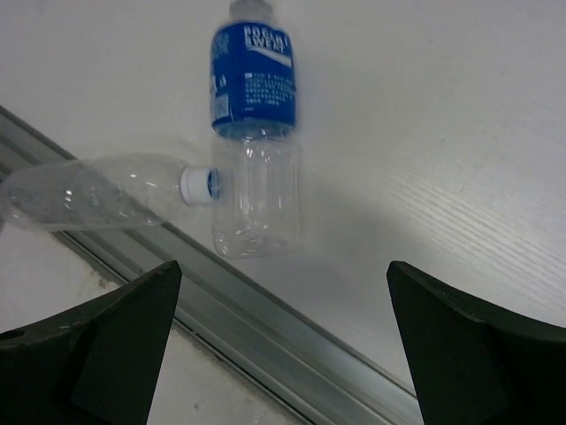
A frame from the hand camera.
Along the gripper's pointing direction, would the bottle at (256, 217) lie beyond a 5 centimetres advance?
yes

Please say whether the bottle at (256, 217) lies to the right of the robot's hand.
no

